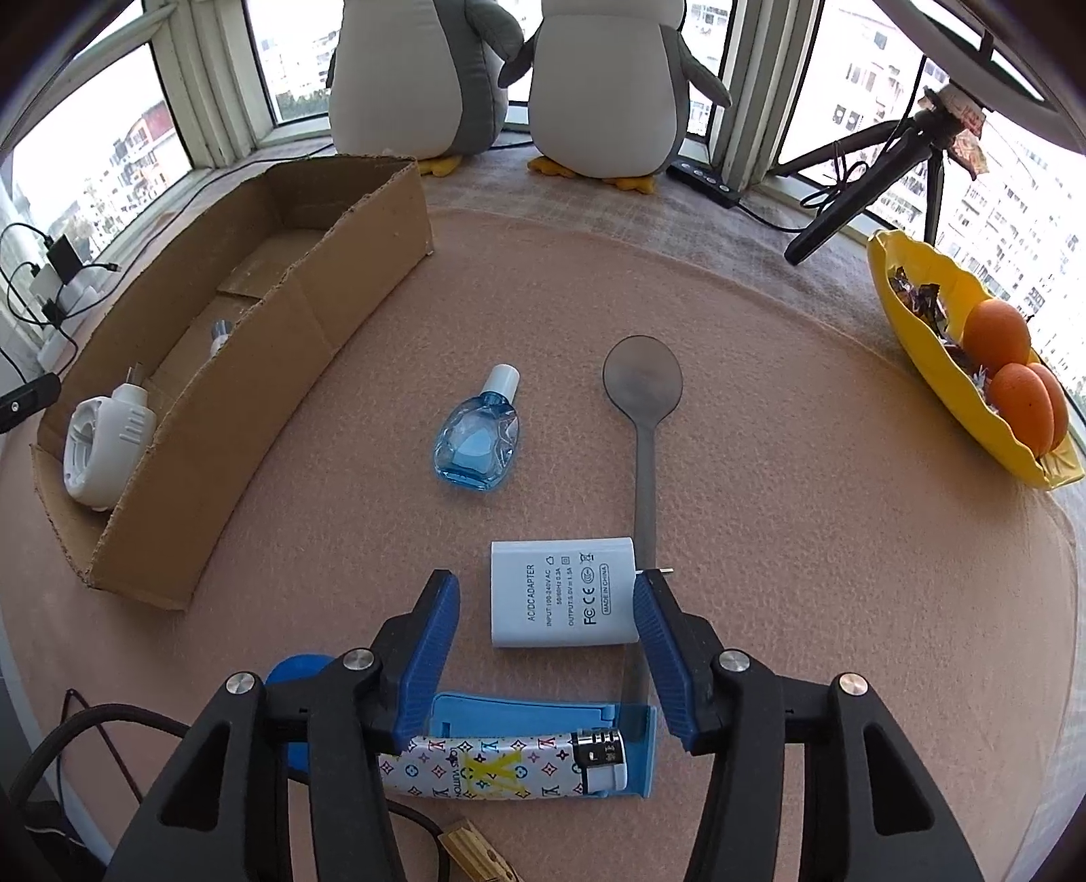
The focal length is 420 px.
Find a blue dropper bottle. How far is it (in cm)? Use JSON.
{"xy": [476, 439], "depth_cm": 15.5}
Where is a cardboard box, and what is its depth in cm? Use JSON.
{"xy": [322, 273], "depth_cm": 15.0}
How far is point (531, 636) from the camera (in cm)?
11.9
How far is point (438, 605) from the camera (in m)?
0.095
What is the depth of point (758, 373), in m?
0.191
